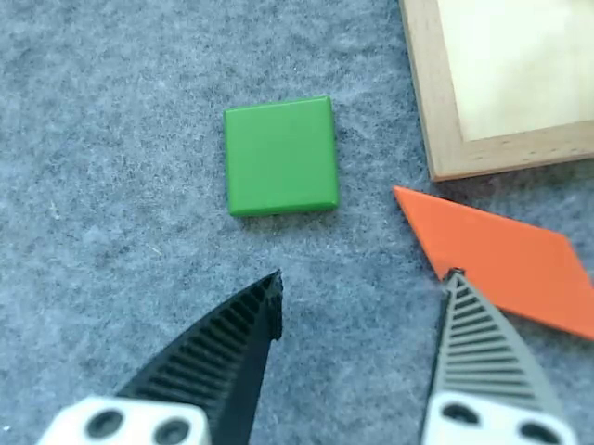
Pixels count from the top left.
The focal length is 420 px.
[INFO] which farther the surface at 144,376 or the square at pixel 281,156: square at pixel 281,156
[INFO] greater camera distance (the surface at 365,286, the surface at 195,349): surface at 365,286
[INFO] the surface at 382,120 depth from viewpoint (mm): 135
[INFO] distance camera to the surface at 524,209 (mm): 126
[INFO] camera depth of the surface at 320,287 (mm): 133
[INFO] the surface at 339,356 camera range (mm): 130
